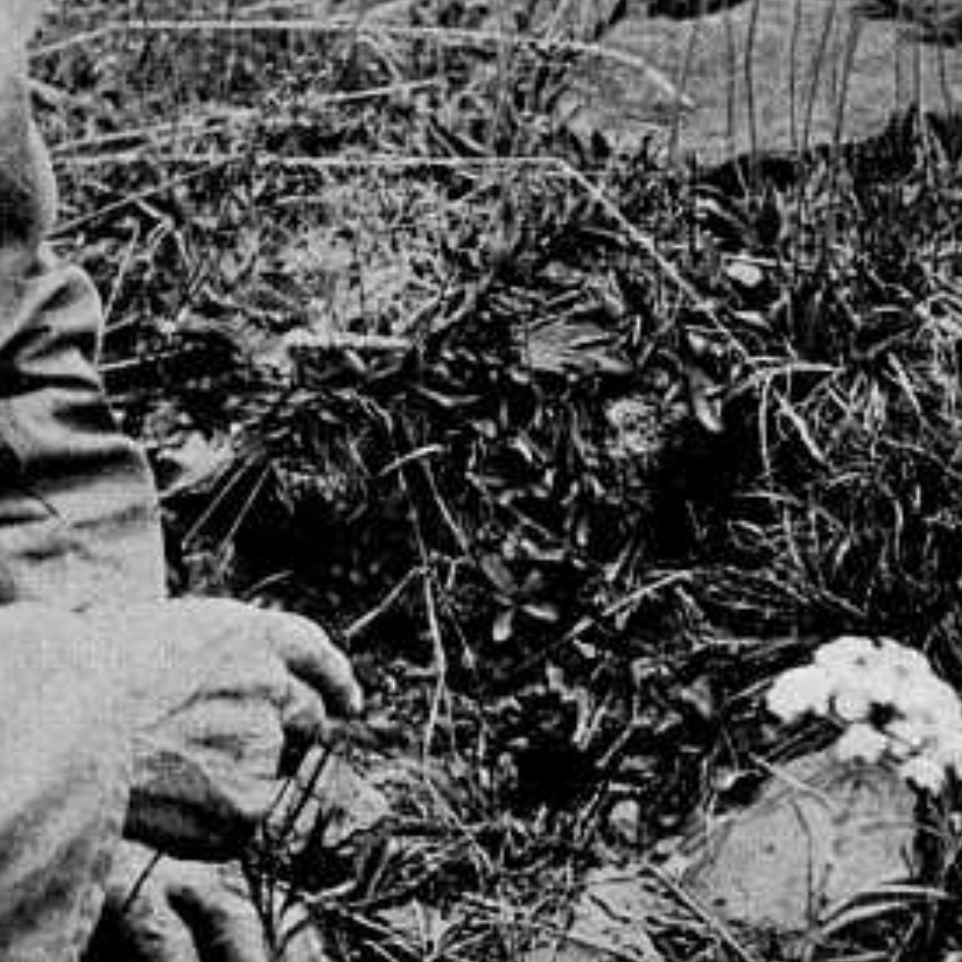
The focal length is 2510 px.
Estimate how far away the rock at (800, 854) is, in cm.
222.7
